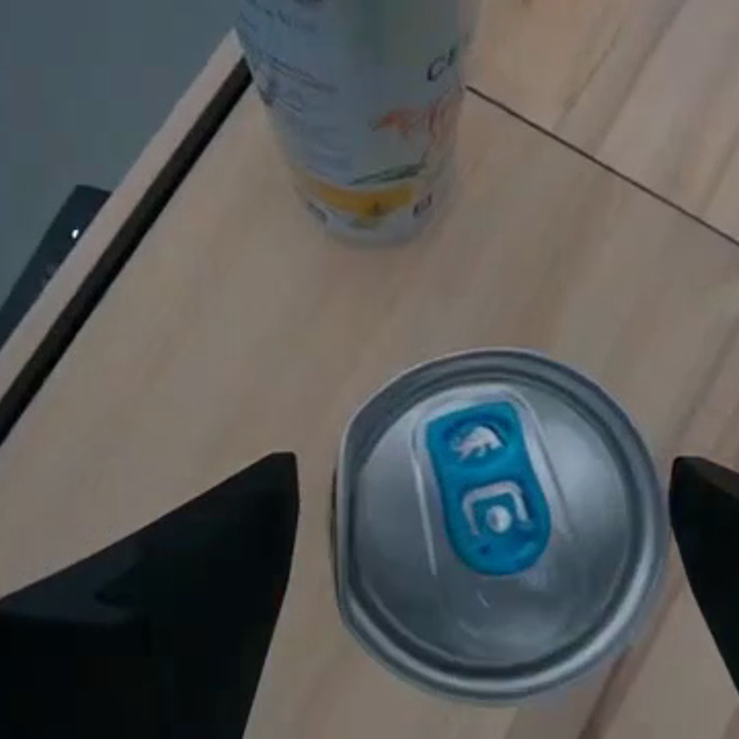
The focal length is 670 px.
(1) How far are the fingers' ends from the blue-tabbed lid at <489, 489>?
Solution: 1.4 centimeters
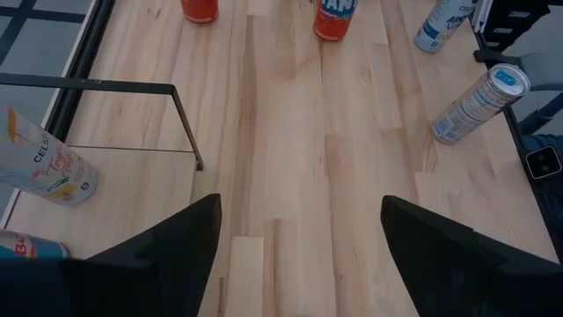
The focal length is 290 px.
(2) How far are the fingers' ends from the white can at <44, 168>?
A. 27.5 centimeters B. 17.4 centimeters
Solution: A
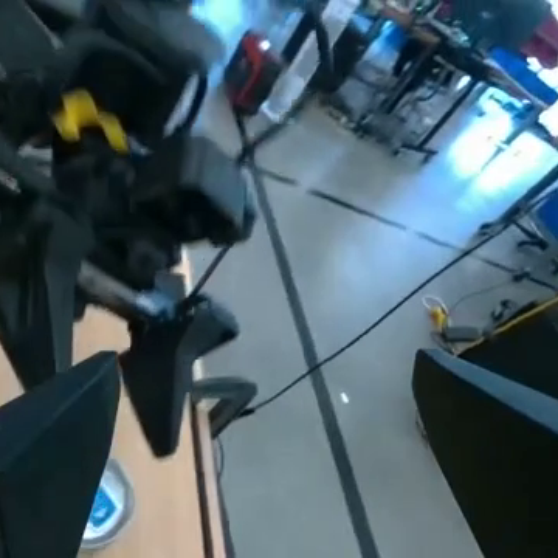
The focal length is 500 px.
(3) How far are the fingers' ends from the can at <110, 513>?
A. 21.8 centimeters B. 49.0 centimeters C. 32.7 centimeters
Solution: C
